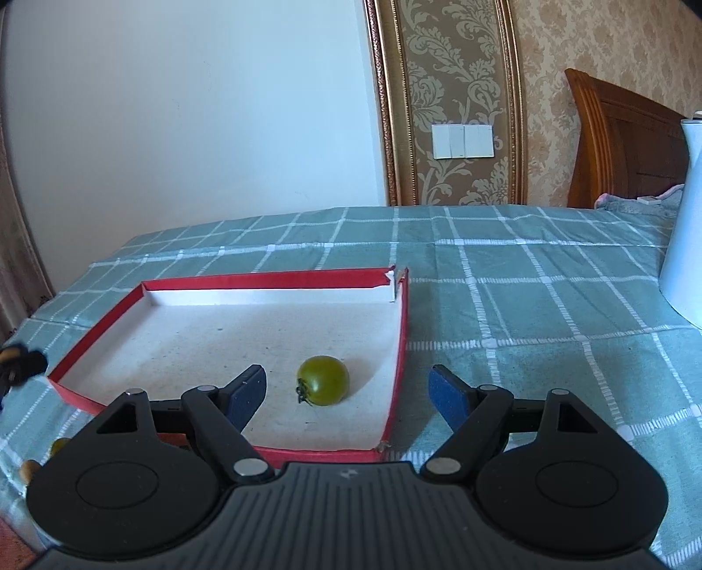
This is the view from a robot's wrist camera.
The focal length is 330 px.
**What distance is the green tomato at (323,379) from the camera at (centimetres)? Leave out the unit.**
20.6

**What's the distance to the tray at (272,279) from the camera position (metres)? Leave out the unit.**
0.331

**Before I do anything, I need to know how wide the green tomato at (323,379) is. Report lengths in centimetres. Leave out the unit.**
3.5

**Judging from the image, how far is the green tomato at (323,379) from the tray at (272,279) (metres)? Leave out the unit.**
0.156

